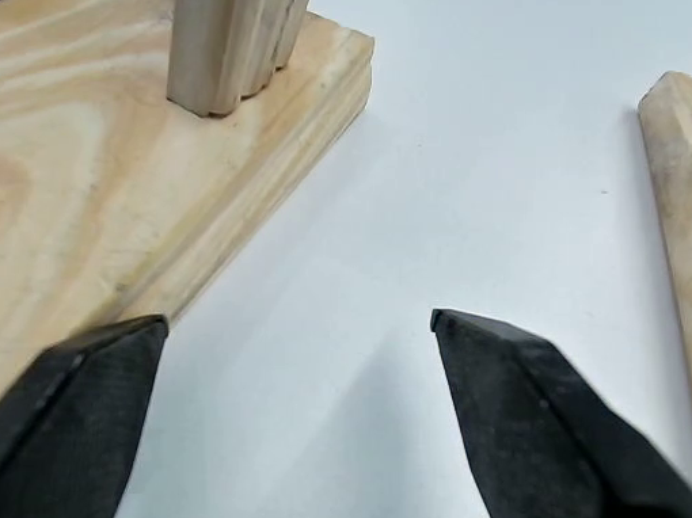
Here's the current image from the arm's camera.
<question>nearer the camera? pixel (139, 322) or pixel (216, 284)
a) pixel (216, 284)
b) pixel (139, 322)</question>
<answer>b</answer>
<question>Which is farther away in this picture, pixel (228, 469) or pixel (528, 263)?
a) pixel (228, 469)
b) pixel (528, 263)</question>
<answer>b</answer>
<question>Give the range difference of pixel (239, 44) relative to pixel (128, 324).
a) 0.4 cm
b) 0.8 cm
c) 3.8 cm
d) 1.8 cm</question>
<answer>c</answer>
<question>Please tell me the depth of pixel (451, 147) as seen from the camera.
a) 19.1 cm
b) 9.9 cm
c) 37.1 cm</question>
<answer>a</answer>
